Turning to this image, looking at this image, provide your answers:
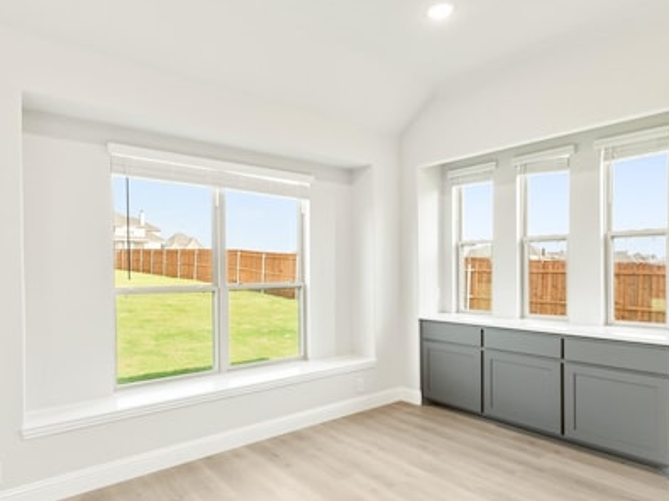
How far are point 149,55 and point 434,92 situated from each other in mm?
2558

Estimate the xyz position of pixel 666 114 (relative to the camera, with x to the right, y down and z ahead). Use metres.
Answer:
(2.32, -0.95, 3.47)

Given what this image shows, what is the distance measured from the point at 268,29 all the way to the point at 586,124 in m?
2.38

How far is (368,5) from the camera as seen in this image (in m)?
3.00

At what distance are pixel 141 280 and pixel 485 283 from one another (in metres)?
3.19

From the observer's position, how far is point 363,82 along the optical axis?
154 inches

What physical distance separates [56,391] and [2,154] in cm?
156

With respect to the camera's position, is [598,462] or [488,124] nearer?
[598,462]

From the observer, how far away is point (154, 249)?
11.3ft

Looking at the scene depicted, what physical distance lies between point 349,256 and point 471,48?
215cm

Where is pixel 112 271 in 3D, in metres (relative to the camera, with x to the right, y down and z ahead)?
(-1.62, 0.16, 3.15)

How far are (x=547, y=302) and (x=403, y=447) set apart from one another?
1853mm

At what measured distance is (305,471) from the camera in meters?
3.01

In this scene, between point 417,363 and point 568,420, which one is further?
point 417,363

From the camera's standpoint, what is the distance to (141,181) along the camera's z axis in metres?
3.37

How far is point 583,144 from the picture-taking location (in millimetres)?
3915

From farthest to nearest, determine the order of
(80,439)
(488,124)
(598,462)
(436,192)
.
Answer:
(436,192)
(488,124)
(598,462)
(80,439)

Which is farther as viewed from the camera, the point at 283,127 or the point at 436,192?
the point at 436,192

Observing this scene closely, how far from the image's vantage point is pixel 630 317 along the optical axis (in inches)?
147

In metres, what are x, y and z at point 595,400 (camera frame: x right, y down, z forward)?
(1.85, 1.09, 3.39)

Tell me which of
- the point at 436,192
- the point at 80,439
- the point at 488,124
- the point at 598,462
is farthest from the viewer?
the point at 436,192

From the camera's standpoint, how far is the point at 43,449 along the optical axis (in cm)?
247

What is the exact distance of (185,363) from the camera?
3640 mm
